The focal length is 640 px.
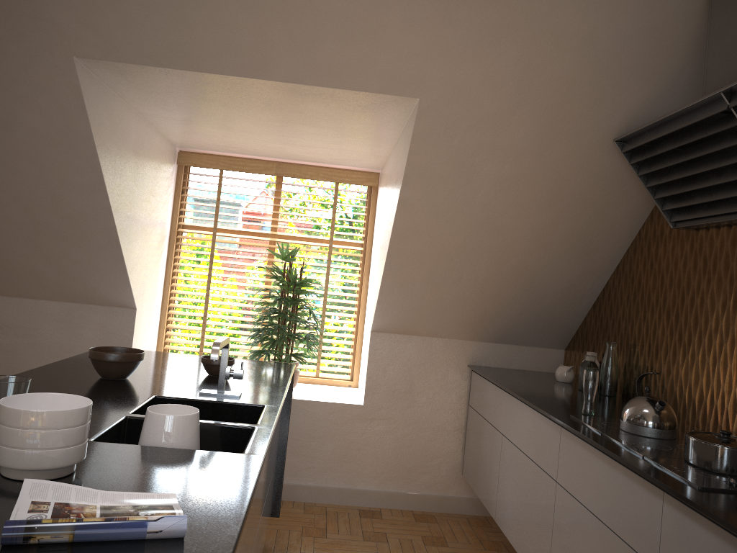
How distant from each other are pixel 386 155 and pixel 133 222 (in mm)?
1574

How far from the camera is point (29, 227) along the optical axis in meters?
3.42

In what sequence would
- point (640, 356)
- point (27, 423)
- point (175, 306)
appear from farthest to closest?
1. point (175, 306)
2. point (640, 356)
3. point (27, 423)

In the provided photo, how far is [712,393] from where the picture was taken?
2.54 m

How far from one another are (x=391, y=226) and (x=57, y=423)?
228 centimetres

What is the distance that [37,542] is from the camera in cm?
101

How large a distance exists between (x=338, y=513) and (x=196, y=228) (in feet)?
7.18

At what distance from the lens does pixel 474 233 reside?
334 centimetres

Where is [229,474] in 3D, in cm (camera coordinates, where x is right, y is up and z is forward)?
(-32, -52, 146)

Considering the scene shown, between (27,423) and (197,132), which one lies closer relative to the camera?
(27,423)

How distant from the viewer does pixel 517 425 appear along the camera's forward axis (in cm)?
302

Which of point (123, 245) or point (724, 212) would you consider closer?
point (724, 212)

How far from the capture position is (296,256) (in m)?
4.55

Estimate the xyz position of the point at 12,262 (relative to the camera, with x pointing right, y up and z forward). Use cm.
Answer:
(-203, -7, 364)

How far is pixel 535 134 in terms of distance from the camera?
2854mm

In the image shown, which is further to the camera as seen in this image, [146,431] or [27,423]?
[146,431]

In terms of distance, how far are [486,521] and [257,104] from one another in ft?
9.22

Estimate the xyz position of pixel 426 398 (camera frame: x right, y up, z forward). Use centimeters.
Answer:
(37, -94, 403)

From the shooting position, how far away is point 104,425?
5.85ft

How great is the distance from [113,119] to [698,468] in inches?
114

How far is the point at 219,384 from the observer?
236cm

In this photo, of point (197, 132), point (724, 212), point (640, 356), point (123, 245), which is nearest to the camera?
point (724, 212)

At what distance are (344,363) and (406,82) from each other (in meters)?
2.44
